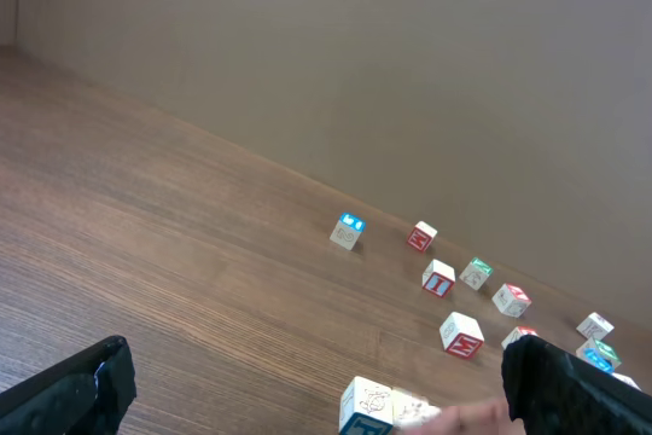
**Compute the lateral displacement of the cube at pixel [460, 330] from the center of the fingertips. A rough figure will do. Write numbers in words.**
right: fourteen centimetres

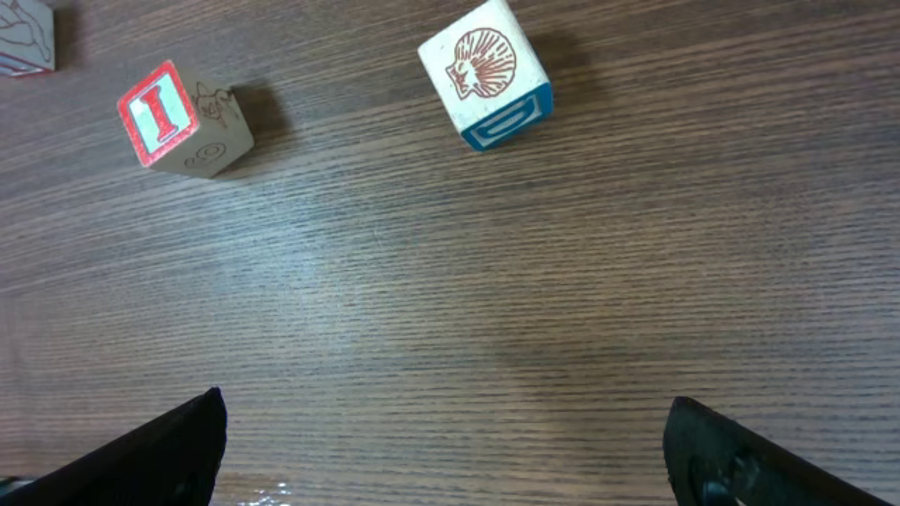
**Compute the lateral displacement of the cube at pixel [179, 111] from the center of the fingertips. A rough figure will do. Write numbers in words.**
left: ten centimetres

